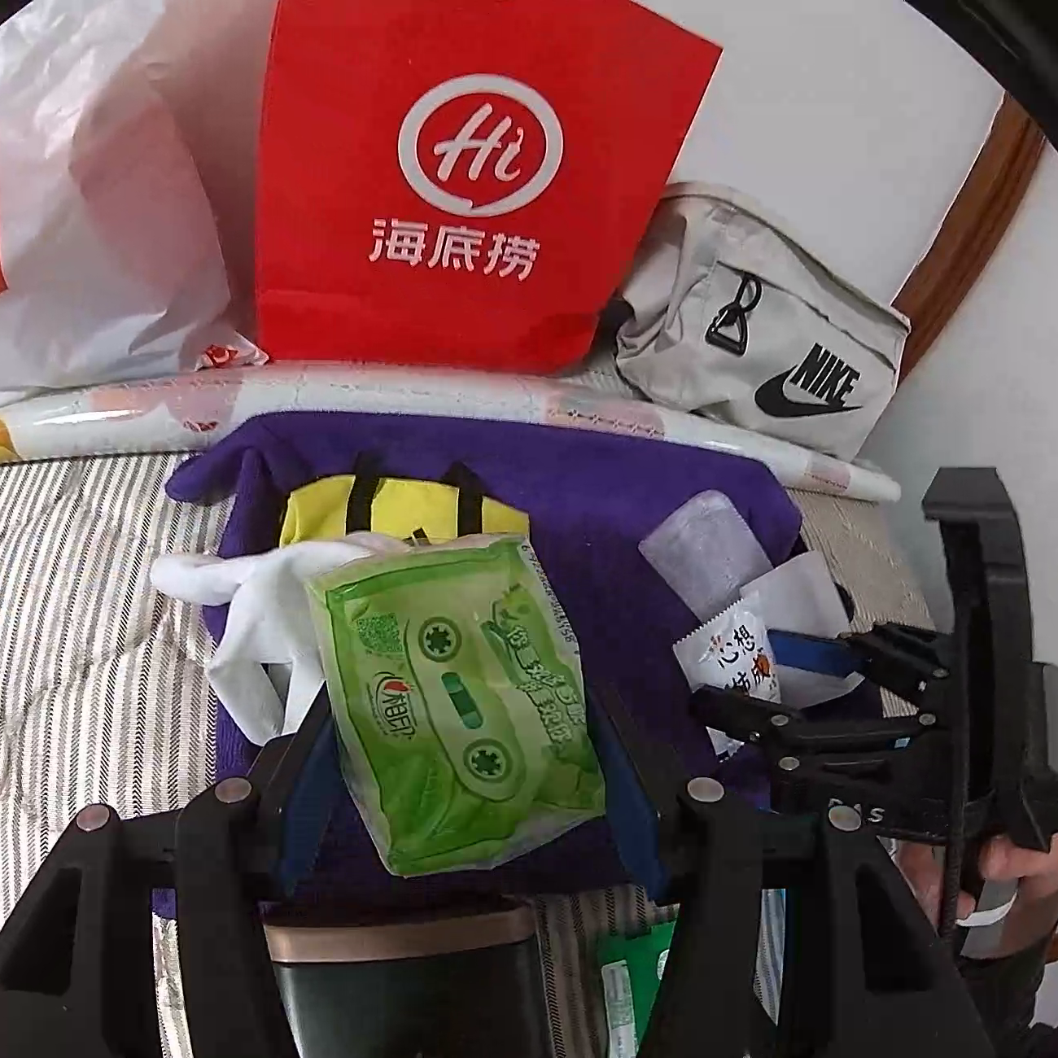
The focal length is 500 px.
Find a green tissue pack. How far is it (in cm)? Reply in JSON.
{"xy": [460, 717], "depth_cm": 9.9}
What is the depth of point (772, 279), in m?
0.270
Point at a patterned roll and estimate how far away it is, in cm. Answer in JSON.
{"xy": [395, 391], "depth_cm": 24.2}
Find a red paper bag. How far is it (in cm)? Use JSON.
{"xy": [476, 188], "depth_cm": 20.9}
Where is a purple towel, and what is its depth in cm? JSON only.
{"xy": [598, 505], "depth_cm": 27.6}
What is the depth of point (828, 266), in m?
0.266
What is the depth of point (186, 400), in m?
0.210
